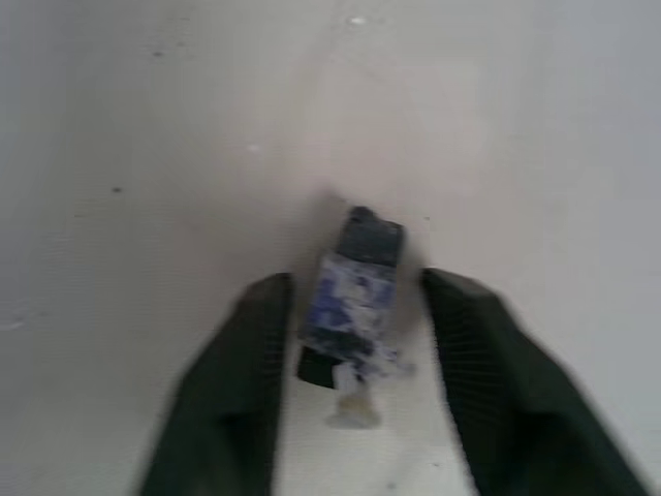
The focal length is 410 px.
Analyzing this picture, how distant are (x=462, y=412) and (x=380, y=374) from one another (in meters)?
0.022

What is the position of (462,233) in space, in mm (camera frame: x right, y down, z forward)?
(35, -4, 105)

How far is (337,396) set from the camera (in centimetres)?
9.6

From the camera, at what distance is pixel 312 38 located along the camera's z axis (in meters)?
0.100

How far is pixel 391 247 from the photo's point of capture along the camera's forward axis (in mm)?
90

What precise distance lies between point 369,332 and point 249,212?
4.2 centimetres

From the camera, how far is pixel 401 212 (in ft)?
0.341

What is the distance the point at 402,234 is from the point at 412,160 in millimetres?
23

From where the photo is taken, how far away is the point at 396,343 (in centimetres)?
10.2

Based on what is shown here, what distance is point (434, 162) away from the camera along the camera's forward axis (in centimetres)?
10.4

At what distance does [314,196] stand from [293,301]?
27 mm

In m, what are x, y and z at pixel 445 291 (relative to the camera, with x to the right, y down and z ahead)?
(0.025, 0.009, 0.084)

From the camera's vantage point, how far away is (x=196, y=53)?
100mm

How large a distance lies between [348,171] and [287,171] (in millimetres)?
15

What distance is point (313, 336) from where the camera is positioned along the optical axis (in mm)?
89

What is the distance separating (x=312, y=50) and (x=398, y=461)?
0.102 metres

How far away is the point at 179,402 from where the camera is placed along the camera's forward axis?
0.062 m

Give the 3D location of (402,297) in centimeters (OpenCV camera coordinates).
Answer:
(2.0, 1.3, 10.4)
